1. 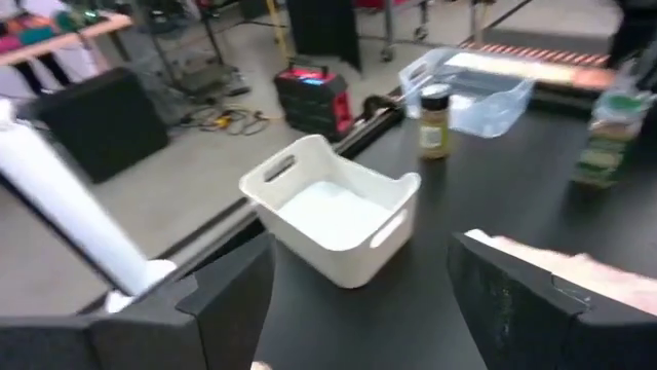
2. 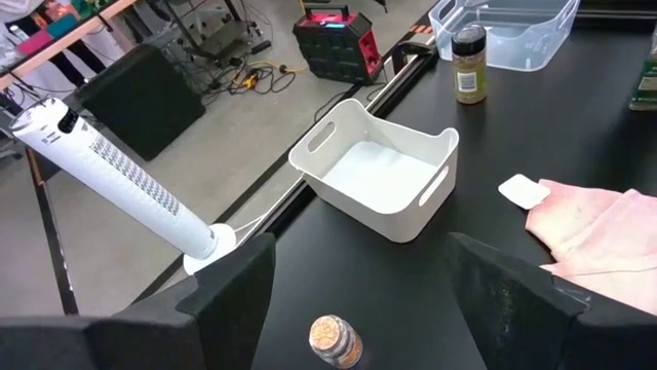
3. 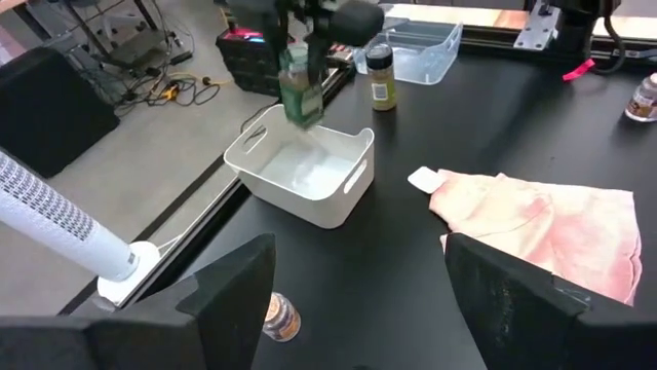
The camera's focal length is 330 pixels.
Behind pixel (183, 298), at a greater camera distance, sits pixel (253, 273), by 2.1 centimeters.
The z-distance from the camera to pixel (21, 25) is 232.7 centimeters.
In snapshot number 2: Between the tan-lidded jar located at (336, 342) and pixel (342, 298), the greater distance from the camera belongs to pixel (342, 298).
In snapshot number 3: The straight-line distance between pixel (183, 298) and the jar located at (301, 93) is 37.6 centimeters.
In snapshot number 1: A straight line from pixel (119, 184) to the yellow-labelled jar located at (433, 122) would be 238.3 centimeters long.
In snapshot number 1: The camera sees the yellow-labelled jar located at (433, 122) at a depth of 47.9 centimeters.
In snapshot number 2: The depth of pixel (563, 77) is 48.0 centimeters.
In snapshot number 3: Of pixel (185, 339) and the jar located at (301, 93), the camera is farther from the jar located at (301, 93).
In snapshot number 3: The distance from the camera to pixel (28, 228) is 113.8 centimeters.
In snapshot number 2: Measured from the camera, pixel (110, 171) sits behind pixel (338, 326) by 85.9 centimeters.
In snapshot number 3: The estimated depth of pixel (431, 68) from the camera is 59.9 centimeters.
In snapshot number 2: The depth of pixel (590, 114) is 42.7 centimeters.
